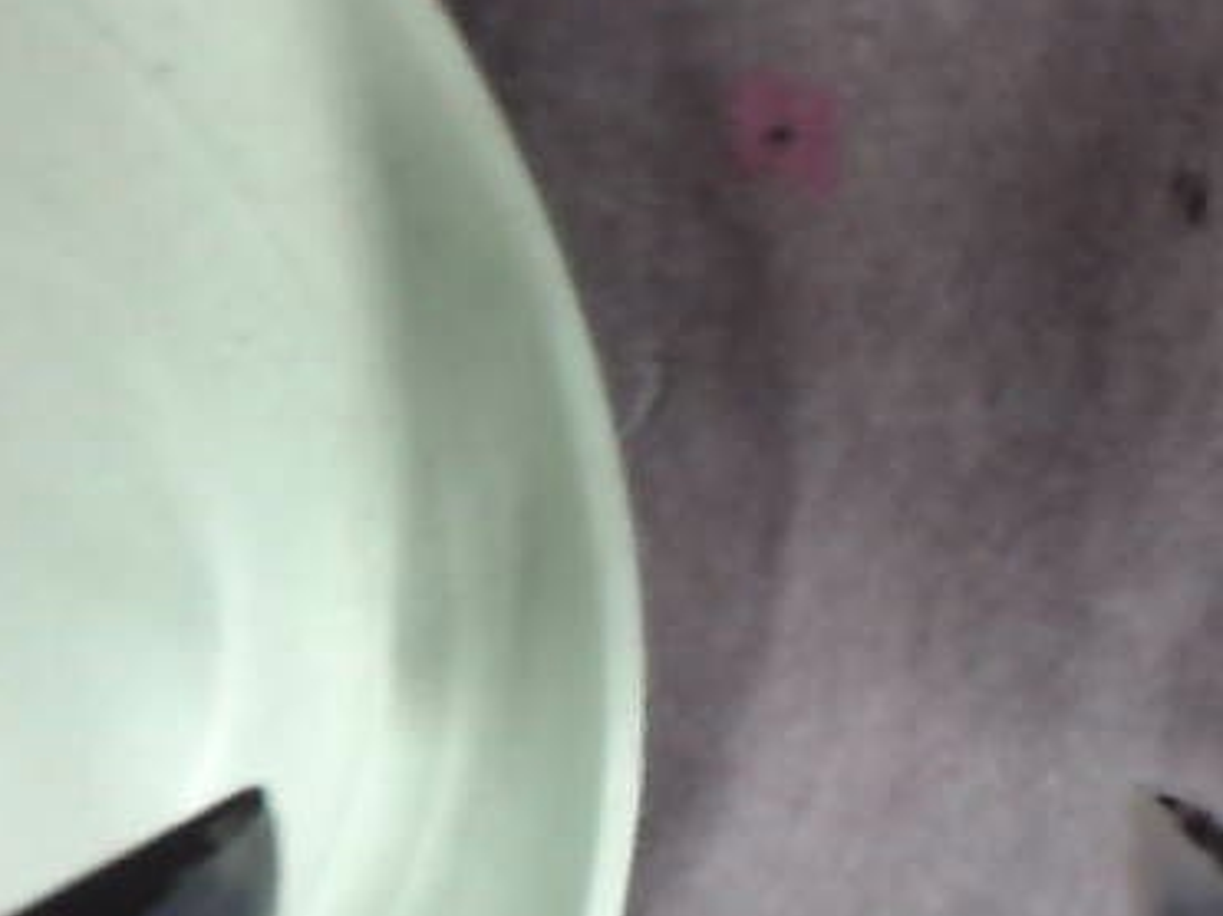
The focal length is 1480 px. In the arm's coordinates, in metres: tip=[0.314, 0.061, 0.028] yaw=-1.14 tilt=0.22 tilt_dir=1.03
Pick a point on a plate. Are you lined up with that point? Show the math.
Plate: at (136, 449)
Where the gripper would land: (755, 750)
Error right in the picture ≈ -0.064 m
Error up in the picture ≈ 0.031 m
Picture right, in the arm's axes = (cos(yaw), sin(yaw)) = (cos(-1.14), sin(-1.14)) = (0.418, -0.909)
Picture up, in the arm's axes = (-sin(yaw), cos(yaw)) = (0.909, 0.418)
Move = error right × picture right + error up × picture up = -0.064 × (0.418, -0.909) + 0.031 × (0.909, 0.418) = (0.001, 0.071) m
New position = tip + move = (0.314, 0.061) + (0.001, 0.071) = (0.315, 0.132) m
Distance to move = √(0.001² + 0.071²) = 0.071 m
Lined up (within 0.02 m)? 0.071 ≥ 0.02, so no
